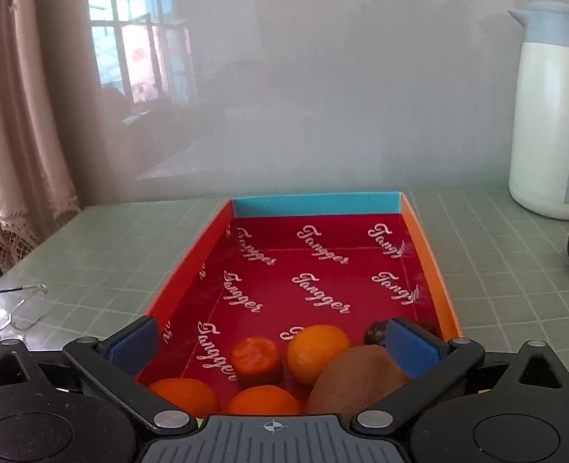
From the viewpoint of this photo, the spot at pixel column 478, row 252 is 306 millimetres away.
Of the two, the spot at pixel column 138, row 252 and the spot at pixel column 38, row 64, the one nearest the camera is the spot at pixel column 138, row 252.
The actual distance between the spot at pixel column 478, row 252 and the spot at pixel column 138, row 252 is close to 371 millimetres.
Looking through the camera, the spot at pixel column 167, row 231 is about 425 millimetres away.
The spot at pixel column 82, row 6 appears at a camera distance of 448 millimetres.
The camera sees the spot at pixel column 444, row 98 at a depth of 426 millimetres.
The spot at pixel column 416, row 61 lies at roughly 412 millimetres from the camera.
